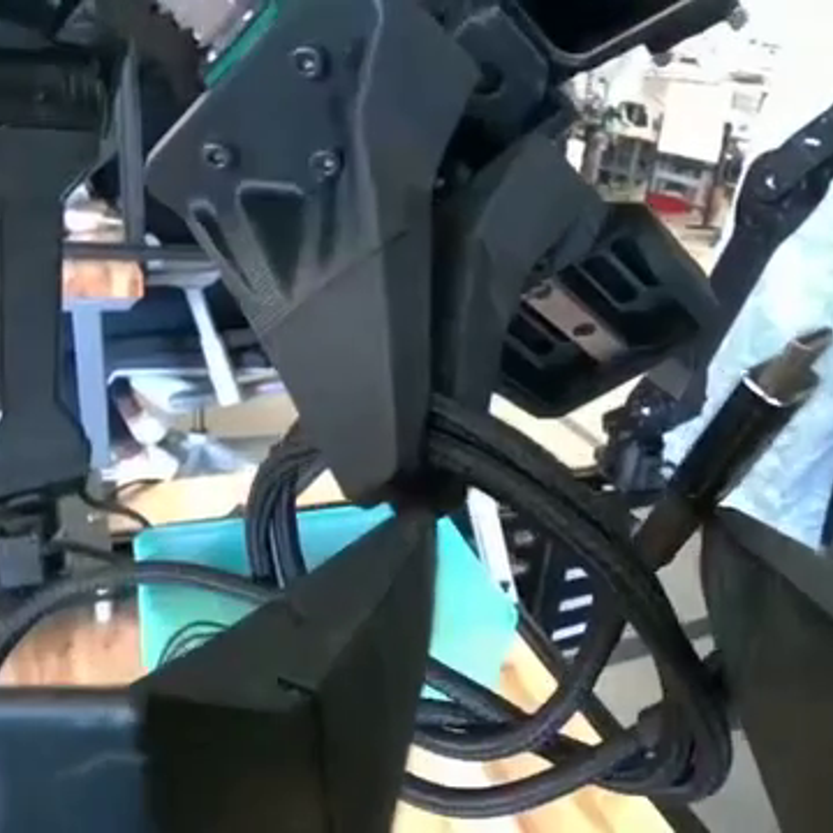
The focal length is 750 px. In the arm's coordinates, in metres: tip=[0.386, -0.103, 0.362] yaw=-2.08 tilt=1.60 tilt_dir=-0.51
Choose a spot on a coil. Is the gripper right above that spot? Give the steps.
Coil: at (547, 496)
Spot straight below the gripper: (574, 554)
Error right in the image ≈ -0.005 m
Error up in the image ≈ 0.004 m
Image right, in the arm's axes = (cos(yaw), sin(yaw)) = (cos(-2.08), sin(-2.08)) = (-0.487, -0.873)
Image up, in the arm's axes = (-sin(yaw), cos(yaw)) = (0.873, -0.487)
Move = error right × image right + error up × image up = -0.005 × (-0.487, -0.873) + 0.004 × (0.873, -0.487) = (0.006, 0.002) m
Target = tip + move = (0.386, -0.103) + (0.006, 0.002) = (0.392, -0.101) m
Length of the move = √(0.006² + 0.002²) = 0.006 m
Lined up (within 0.02 m)? 0.006 < 0.02, so yes
